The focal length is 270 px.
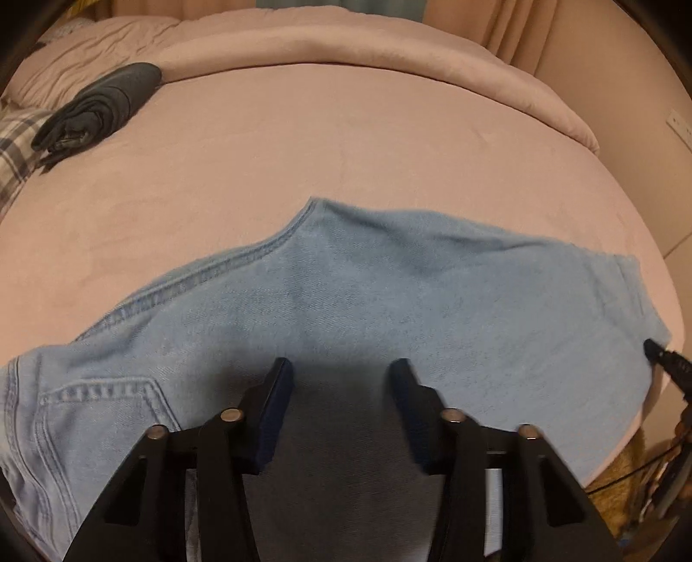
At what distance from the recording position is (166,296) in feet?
0.36

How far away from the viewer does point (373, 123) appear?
0.744 ft

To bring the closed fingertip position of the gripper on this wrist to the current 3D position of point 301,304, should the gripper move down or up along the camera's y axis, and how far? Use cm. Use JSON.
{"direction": "up", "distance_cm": 3.0}

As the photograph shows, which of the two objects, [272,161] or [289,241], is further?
[272,161]

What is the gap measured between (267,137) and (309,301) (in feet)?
0.54

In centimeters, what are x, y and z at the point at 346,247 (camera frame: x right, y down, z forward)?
(0.1, -2.4, 13.9)

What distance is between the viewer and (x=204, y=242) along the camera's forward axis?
137 millimetres

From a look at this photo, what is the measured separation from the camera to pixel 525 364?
125 millimetres

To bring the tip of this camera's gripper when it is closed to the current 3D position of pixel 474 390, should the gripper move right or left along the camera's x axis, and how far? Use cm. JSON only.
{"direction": "right", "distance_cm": 6.6}

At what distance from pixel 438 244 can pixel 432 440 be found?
0.372 ft

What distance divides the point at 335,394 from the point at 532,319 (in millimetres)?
132

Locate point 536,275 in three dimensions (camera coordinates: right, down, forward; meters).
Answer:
(0.141, -0.013, 0.156)

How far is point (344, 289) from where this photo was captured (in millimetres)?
130

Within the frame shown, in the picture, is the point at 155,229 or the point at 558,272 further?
the point at 558,272

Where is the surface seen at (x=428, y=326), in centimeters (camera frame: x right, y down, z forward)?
(4.3, 1.7, 12.9)

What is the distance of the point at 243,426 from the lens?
0.222 feet

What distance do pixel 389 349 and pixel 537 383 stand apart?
9.8 centimetres

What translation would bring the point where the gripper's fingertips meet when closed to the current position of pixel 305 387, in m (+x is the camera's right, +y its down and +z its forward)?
(-0.016, 0.005, -0.025)

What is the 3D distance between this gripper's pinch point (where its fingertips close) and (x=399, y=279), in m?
0.05

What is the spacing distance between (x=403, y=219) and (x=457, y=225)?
0.133ft

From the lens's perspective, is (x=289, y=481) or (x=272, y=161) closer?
(x=289, y=481)

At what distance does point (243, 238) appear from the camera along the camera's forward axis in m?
0.14

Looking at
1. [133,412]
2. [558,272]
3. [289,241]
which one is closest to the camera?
[133,412]

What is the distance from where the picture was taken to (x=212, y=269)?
0.399ft

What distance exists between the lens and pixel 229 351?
0.350 ft

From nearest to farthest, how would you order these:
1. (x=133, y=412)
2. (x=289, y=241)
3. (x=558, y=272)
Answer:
(x=133, y=412) < (x=289, y=241) < (x=558, y=272)

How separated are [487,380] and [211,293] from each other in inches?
5.74
